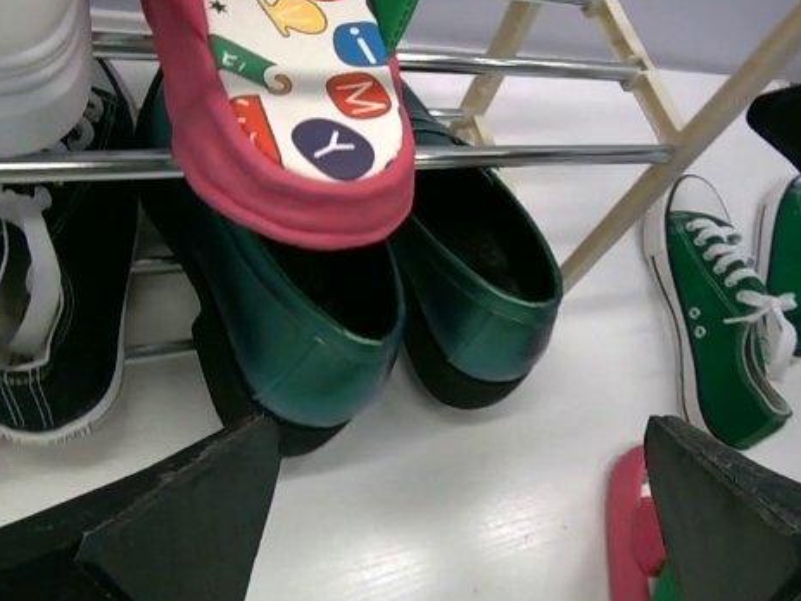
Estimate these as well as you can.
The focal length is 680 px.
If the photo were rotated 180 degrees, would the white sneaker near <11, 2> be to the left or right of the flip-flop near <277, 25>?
Right.

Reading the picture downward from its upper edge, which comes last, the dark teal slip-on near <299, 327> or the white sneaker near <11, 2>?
The dark teal slip-on.

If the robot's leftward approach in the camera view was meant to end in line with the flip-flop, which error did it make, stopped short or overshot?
Stopped short.

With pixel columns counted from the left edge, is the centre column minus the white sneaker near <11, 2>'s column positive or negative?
Positive.

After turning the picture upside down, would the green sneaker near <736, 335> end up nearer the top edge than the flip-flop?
Yes.

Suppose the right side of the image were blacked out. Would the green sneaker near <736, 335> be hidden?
Yes.

